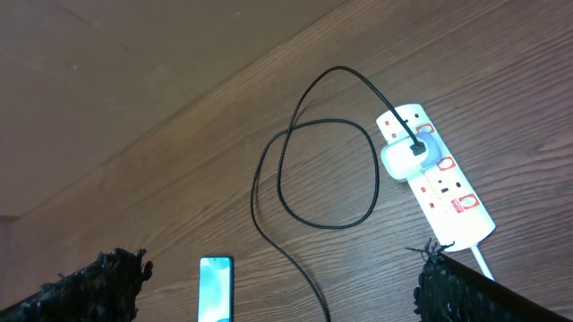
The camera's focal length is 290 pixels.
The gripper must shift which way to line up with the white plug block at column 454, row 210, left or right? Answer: Right
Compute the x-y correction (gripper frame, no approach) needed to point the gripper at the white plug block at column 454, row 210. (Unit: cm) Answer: Right 21.1 centimeters, down 13.6 centimeters
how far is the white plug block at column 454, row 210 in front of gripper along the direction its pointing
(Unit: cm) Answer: 23.1 centimeters
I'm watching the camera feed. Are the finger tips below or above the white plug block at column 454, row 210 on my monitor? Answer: Below
